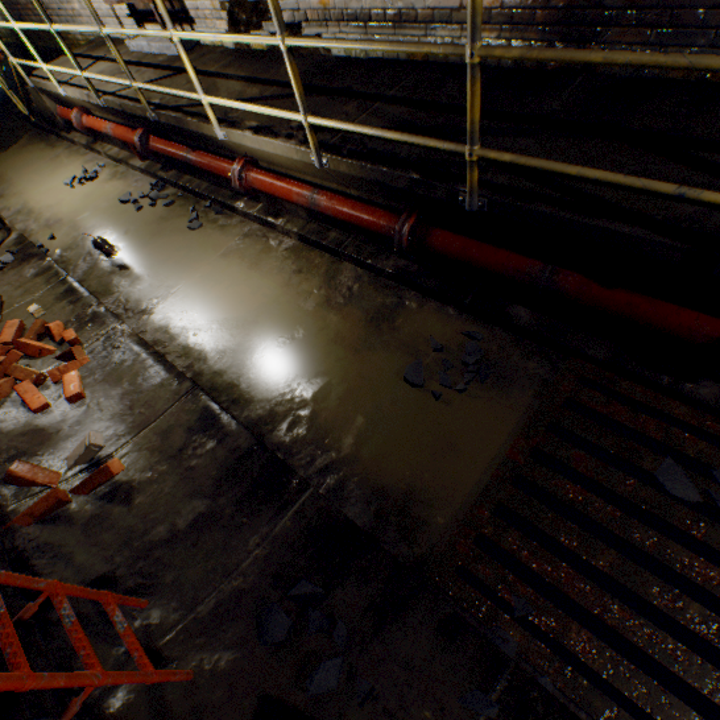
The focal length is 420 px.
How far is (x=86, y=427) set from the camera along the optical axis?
2978 millimetres

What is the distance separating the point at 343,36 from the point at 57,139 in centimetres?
625

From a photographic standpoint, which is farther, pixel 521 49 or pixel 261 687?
pixel 261 687

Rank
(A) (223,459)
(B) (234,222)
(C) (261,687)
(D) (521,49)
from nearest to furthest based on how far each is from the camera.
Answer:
(D) (521,49) < (C) (261,687) < (A) (223,459) < (B) (234,222)

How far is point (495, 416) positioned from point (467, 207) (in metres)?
1.27

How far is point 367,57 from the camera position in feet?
12.3

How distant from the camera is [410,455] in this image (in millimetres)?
2644

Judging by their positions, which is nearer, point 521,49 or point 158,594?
point 521,49

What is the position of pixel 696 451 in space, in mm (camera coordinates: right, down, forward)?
(1761, 476, 2340)

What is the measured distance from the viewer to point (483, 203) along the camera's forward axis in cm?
239

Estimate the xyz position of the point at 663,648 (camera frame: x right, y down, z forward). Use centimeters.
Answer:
(129, 123, 193)

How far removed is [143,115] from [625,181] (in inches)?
187

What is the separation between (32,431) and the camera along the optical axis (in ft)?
9.56

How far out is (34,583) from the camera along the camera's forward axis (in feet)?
5.07

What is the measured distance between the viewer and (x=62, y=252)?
484 cm

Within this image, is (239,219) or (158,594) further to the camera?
(239,219)

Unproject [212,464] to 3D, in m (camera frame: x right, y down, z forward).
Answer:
(-0.96, 0.67, 2.70)

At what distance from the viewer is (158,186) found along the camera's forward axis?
16.9 feet

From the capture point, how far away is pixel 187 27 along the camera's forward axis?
5024 mm

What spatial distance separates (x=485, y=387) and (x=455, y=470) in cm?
60

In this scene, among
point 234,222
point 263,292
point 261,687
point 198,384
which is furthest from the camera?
point 234,222

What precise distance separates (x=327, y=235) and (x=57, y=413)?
262 centimetres

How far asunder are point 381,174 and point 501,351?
4.71ft
